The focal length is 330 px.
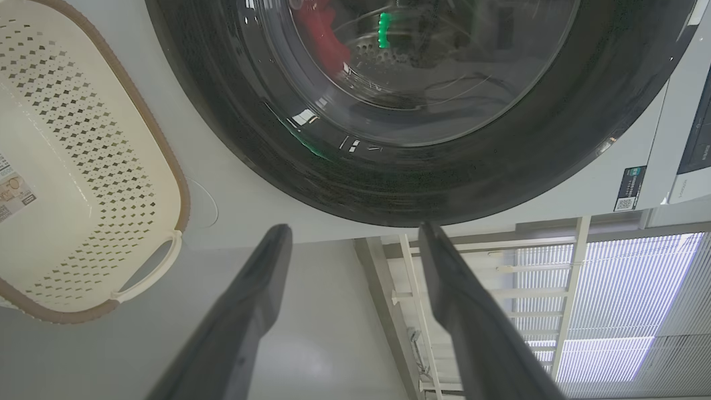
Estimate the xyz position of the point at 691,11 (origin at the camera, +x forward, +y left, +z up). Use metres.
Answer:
(0.227, -0.262, 0.146)

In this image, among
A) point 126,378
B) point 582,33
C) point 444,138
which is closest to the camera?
point 582,33

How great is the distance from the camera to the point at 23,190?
0.354 m

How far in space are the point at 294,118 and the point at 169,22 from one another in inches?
5.86

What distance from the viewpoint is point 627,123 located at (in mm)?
286

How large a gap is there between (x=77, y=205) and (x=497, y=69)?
540mm

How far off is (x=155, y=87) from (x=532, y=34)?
42.3 cm

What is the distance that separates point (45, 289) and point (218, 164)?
227mm

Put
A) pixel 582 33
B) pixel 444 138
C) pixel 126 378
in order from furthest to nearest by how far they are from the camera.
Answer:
pixel 126 378
pixel 444 138
pixel 582 33

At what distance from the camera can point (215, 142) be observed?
0.416 m

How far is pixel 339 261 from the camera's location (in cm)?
133.7

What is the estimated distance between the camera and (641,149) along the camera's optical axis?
347 millimetres

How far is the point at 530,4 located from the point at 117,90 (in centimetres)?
45.2

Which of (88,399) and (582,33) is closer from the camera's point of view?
(582,33)

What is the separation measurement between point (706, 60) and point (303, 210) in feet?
1.557

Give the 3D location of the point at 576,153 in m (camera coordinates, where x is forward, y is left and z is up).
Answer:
(0.314, -0.218, 0.046)

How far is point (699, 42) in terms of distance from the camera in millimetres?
273

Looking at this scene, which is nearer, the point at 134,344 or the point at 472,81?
the point at 472,81

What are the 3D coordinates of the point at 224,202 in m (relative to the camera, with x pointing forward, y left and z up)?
(0.483, 0.195, -0.004)

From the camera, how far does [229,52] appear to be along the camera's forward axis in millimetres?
311

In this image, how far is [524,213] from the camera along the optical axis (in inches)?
16.50

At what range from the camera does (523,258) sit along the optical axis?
153.1 cm

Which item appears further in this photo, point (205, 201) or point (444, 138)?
point (205, 201)
